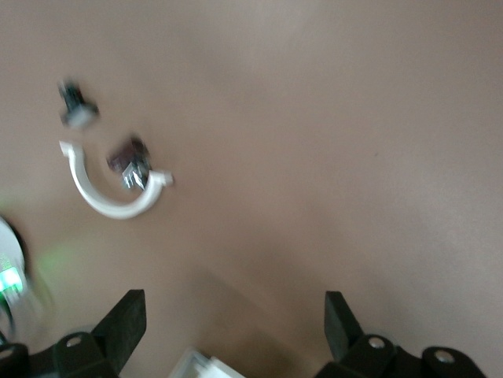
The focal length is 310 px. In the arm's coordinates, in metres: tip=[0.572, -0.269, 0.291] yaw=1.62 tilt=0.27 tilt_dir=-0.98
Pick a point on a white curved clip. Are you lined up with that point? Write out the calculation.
White curved clip: at (112, 209)
Going straight down, the gripper lands at: (293, 189)
Offset right in the picture ≈ -0.304 m
Offset up in the picture ≈ -0.042 m
Picture right, in the arm's axes = (cos(yaw), sin(yaw)) = (cos(1.62), sin(1.62)) = (-0.049, 0.999)
Picture up, in the arm's axes = (-sin(yaw), cos(yaw)) = (-0.999, -0.049)
Move = offset right × picture right + offset up × picture up = -0.304 × (-0.049, 0.999) + (-0.042) × (-0.999, -0.049) = (0.057, -0.302) m
New position = tip + move = (0.572, -0.269) + (0.057, -0.302) = (0.629, -0.571) m
Distance to move = √(0.057² + (-0.302)²) = 0.307 m
Lined up (within 0.02 m)? 0.307 ≥ 0.02, so no
